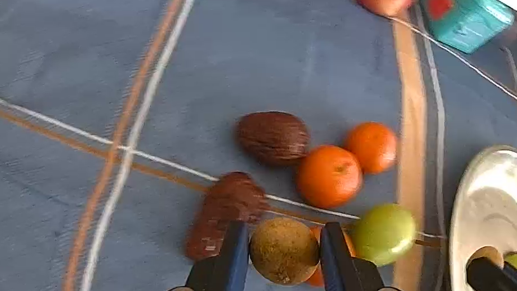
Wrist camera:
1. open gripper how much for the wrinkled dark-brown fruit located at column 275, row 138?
42 millimetres
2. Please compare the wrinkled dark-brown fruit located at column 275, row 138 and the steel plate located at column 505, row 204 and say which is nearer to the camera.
the wrinkled dark-brown fruit
